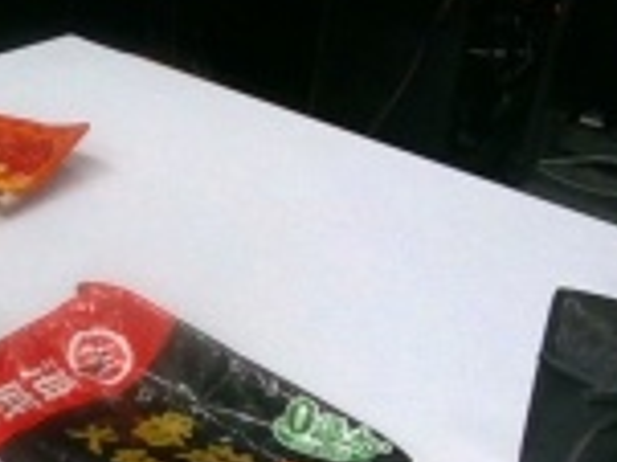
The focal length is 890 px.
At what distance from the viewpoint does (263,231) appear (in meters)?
0.499

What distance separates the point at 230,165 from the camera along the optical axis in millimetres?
569

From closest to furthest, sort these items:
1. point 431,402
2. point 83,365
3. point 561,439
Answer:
point 561,439 → point 83,365 → point 431,402

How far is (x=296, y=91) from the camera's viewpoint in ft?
5.464

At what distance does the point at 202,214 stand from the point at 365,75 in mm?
1227

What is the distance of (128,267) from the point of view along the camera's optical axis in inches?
17.70

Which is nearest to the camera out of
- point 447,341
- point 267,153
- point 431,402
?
point 431,402

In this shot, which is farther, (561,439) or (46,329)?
(46,329)

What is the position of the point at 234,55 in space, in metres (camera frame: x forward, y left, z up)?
(1.732, 0.145, 0.333)

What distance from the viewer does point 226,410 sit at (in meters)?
0.327

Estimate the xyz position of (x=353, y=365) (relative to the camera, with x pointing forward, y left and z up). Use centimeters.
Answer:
(39.9, -1.8, -5.9)

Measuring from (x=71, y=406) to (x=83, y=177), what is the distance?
0.800ft

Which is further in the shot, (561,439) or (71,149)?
(71,149)

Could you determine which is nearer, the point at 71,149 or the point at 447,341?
the point at 447,341

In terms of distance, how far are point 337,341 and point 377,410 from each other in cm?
4.8

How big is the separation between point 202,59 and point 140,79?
42.83 inches

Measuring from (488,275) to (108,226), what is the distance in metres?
0.200

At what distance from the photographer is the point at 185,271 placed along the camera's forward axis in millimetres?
453

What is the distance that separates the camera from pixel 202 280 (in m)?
0.447

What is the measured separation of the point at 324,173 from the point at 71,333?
0.836 ft

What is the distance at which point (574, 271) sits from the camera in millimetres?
495

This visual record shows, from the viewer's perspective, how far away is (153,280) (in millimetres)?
442

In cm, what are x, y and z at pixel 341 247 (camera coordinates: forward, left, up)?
(49.0, -1.5, -0.9)
